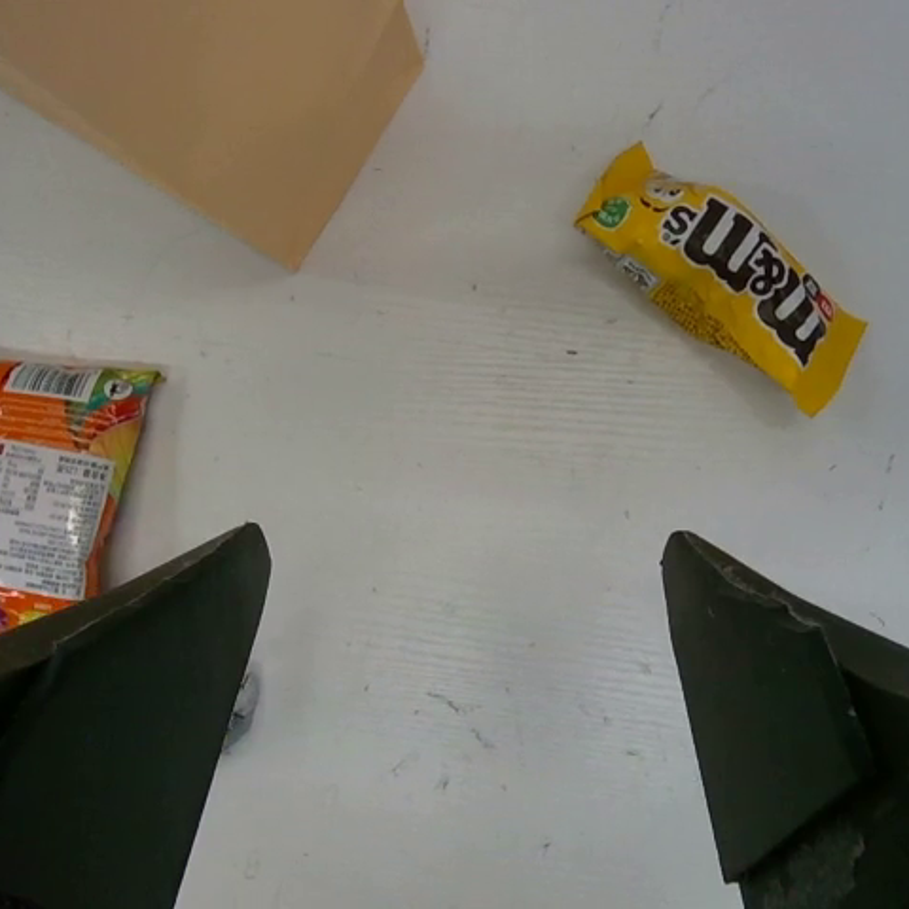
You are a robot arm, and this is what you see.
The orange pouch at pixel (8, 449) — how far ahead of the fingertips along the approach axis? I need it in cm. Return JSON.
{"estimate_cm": 11.4}
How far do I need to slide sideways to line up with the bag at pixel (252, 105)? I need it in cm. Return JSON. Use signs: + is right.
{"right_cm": -7.8}
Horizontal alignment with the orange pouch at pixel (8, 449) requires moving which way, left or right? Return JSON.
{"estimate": "left"}
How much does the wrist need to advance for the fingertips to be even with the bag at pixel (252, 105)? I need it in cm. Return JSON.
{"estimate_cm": 17.4}
